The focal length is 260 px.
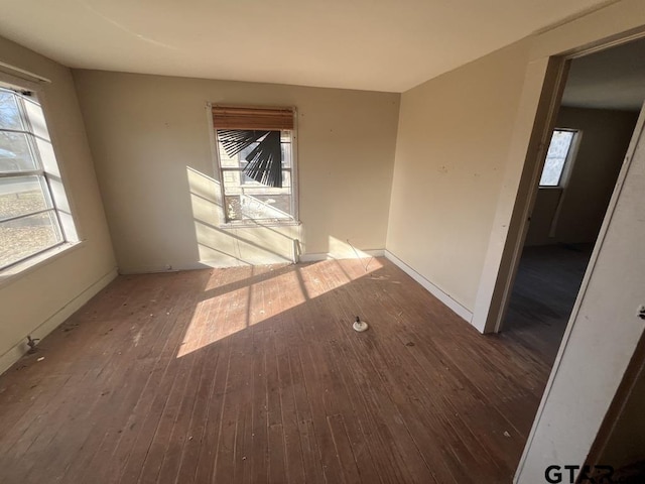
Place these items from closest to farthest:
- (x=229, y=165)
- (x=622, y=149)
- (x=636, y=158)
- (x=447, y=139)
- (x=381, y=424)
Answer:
(x=636, y=158) < (x=381, y=424) < (x=447, y=139) < (x=229, y=165) < (x=622, y=149)

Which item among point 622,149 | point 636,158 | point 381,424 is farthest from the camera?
point 622,149

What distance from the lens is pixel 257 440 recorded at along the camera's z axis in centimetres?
147

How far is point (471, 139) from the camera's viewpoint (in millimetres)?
2439

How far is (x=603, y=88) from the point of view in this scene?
3010 millimetres

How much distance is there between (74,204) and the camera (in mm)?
2656

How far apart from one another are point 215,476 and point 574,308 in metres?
1.77

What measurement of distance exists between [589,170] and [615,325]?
5.46m

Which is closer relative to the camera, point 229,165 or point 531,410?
point 531,410

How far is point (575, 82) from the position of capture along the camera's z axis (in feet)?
9.25

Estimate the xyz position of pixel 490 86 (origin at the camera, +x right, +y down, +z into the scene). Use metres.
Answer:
(1.42, -1.32, 2.20)

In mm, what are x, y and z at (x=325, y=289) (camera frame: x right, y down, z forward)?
(31, 588, 3186)

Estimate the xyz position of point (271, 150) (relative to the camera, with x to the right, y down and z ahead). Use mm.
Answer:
(-672, -1204, 3426)

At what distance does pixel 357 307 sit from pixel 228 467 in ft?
5.86

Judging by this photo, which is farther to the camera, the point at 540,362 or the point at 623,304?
the point at 540,362

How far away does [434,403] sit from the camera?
1713 mm

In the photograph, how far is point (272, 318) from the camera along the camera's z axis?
2604 mm

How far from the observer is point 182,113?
3072 millimetres

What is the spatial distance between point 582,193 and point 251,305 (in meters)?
6.00

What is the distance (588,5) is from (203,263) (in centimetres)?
421

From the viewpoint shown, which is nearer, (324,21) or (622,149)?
(324,21)

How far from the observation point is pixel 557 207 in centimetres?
470

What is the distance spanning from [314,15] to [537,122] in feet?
5.63
